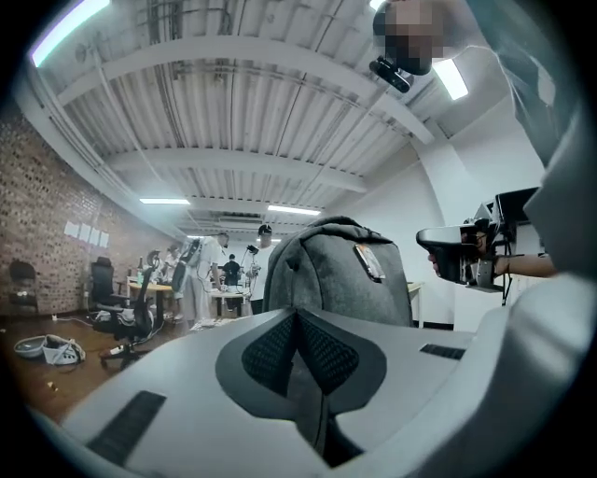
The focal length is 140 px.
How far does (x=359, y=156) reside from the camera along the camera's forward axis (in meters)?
2.243

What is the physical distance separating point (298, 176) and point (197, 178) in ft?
7.018

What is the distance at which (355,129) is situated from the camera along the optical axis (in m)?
1.606

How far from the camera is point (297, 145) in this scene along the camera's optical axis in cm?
201.5

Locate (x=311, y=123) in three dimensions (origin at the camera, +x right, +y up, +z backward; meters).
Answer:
(0.219, 1.556, -1.643)

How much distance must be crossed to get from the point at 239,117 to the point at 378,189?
2.768 m

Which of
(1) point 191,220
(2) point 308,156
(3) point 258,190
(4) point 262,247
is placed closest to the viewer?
(4) point 262,247

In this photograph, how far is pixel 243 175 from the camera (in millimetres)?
2660

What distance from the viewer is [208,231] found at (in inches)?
176.24

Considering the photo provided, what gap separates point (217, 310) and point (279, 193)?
2.845 metres

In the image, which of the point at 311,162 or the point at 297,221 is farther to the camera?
the point at 297,221

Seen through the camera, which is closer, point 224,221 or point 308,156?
point 308,156

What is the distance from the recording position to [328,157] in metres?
2.284

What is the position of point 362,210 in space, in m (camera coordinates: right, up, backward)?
(1.527, 0.582, -3.006)

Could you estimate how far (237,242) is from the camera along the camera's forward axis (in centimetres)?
479.1

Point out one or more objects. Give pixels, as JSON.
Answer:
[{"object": "backpack", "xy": [338, 271]}]

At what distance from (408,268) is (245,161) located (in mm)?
3158

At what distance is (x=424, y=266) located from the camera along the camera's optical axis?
1.681 meters
